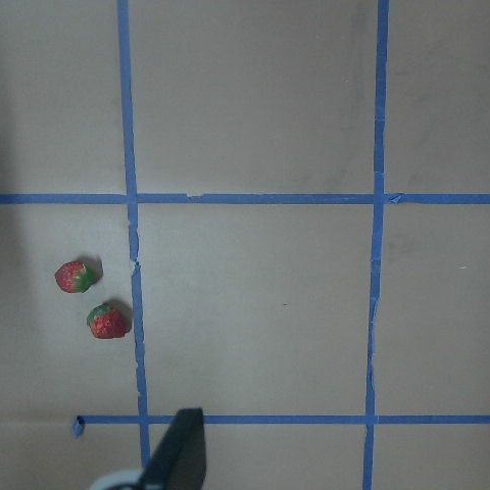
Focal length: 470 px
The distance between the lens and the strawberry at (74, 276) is 45.4 centimeters.
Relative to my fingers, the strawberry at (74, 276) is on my left.
